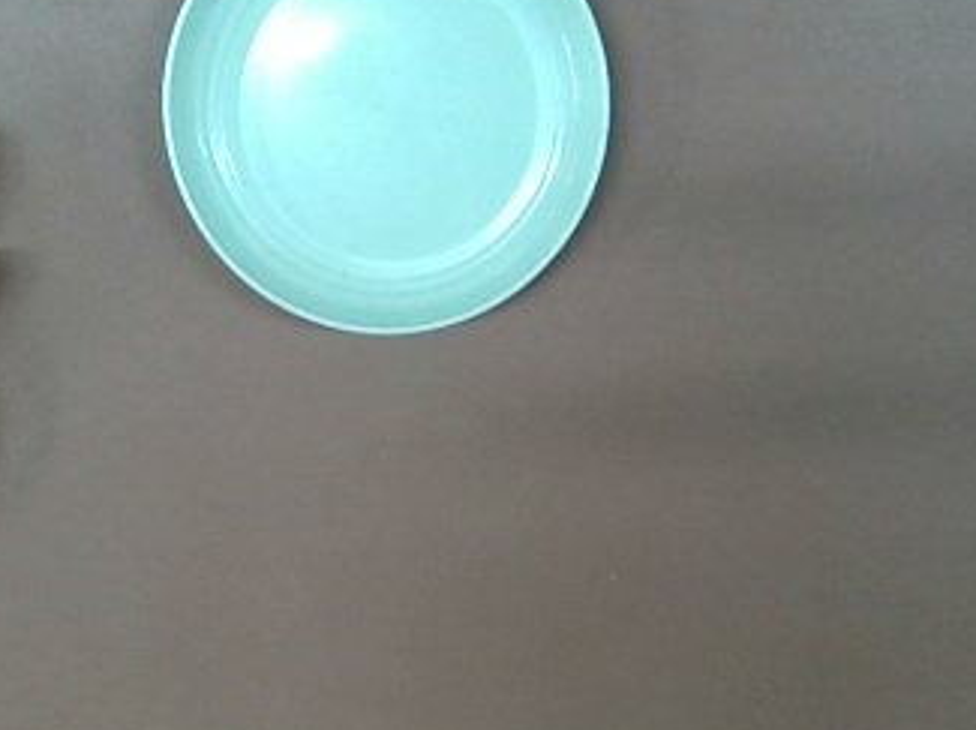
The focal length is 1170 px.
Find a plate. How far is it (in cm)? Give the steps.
Position in the image: (388, 103)
Edge pixels: (163, 103), (611, 103)
Size in pixels = 611 - 163 = 448 px
Actual size ≈ 20.0 cm
Distance = focal length · actual size / size in pixels = 1170 · 20.0 / 448 = 52.2 cm
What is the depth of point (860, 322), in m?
0.570
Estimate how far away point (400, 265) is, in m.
0.554
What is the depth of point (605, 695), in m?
0.635
